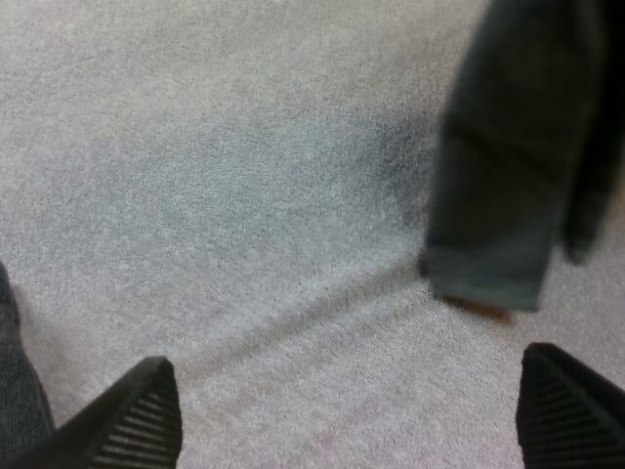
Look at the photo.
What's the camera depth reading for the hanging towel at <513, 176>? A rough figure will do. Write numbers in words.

thirty-four centimetres

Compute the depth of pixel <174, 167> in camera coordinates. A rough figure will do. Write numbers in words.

forty-three centimetres

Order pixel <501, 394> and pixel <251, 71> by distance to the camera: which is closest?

pixel <501, 394>

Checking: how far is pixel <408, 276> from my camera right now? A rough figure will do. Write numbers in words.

forty-one centimetres

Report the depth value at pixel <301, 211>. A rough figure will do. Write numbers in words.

forty-three centimetres

